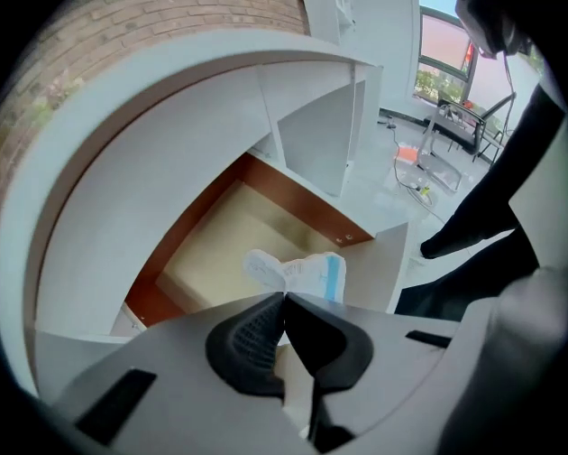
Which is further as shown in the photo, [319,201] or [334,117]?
[334,117]

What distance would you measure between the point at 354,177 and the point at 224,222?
1112 millimetres

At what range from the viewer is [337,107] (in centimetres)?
46.6

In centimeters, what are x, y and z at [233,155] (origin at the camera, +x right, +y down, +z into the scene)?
(-5.4, -7.8, 13.3)

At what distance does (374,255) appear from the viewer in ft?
0.593

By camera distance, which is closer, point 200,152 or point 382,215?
point 200,152

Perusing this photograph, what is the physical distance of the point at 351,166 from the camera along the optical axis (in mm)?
989

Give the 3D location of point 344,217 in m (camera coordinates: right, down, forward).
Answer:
(0.095, -0.016, 0.202)

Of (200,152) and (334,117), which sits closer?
(200,152)

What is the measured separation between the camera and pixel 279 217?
0.281m

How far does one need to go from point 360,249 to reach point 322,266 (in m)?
0.120

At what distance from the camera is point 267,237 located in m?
0.269

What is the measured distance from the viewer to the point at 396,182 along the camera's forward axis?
3.006 ft

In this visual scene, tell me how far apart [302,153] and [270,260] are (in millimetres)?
851

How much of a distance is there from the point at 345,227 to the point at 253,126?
20.2 cm

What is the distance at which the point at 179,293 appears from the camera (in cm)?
21.2

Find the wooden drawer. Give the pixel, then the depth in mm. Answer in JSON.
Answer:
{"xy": [216, 240], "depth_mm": 251}

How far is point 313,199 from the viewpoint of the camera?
0.210 metres
